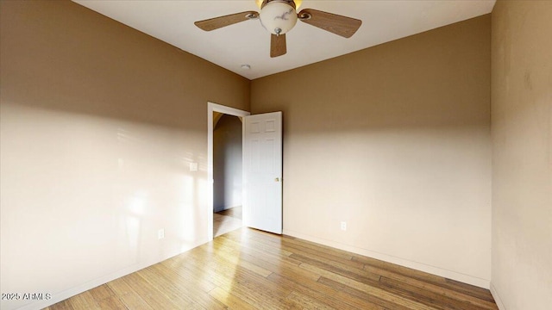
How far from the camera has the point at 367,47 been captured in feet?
8.99

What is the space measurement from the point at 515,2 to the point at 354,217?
2.44m

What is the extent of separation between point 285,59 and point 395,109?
1636mm

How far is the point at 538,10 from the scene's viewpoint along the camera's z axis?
126 cm

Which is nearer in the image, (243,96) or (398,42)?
(398,42)

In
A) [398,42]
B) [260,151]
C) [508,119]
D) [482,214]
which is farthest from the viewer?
[260,151]

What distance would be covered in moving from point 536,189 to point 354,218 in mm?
1776

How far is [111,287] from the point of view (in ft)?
6.89

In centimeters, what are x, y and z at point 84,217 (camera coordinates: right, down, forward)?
(-182, 59, 202)

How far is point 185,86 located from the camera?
2871mm

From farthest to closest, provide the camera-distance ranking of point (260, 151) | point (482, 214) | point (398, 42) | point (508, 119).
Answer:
point (260, 151)
point (398, 42)
point (482, 214)
point (508, 119)

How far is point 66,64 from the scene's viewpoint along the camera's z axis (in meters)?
1.92

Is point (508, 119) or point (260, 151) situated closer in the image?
point (508, 119)

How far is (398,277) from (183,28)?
11.8 feet

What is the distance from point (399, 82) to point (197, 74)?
265 centimetres

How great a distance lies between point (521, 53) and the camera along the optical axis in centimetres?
147

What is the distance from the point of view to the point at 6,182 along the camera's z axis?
1.63 meters

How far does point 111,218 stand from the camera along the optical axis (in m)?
2.20

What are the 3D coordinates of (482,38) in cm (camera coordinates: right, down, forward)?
(203, -115, 210)

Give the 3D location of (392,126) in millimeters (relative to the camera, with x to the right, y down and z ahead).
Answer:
(1409, -351, 2584)

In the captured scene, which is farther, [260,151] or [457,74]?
[260,151]

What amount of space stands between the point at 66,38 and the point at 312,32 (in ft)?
7.78

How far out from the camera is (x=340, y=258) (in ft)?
8.84
